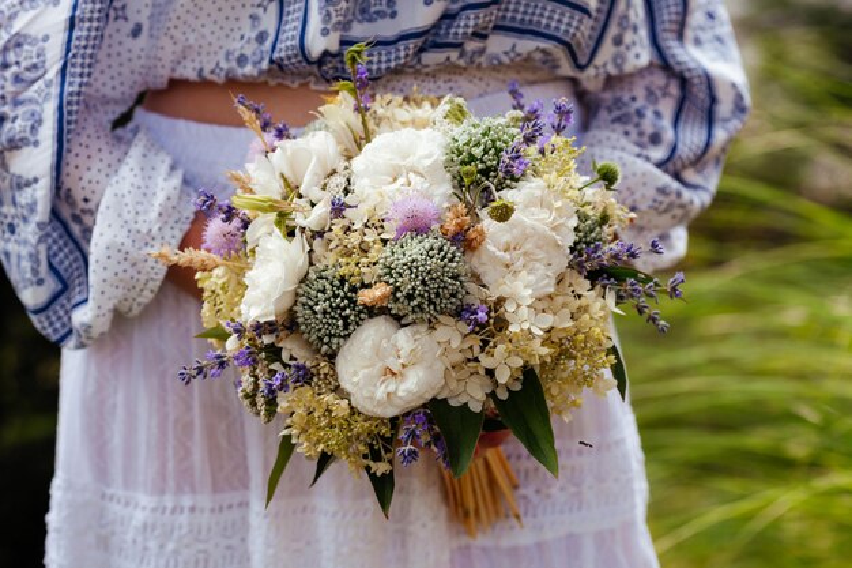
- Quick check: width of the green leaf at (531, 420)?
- approx. 27 millimetres
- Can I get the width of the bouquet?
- approx. 329 millimetres
